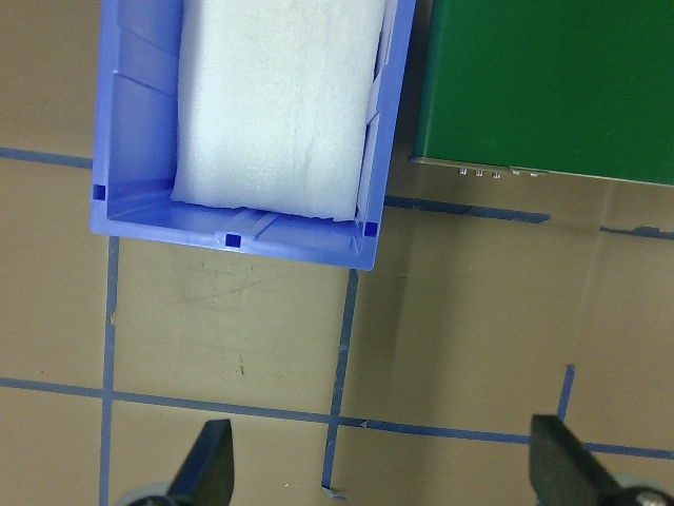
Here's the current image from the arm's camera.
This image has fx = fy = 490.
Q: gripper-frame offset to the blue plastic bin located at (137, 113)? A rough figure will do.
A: left by 16cm / up by 14cm / forward by 21cm
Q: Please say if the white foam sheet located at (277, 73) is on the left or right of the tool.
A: left
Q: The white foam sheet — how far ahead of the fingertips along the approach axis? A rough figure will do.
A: 28cm
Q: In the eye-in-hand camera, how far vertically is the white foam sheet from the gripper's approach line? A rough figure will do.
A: up by 19cm
